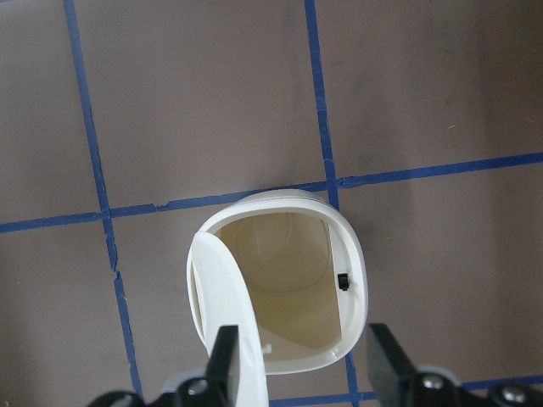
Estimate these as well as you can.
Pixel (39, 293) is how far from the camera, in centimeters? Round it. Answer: 43cm
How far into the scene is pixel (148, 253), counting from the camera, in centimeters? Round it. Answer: 42cm
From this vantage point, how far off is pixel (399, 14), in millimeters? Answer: 372mm
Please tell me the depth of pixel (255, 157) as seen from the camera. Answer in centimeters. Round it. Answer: 40cm
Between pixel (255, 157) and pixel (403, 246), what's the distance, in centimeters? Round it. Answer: 18cm
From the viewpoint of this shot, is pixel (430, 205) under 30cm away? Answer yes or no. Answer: No
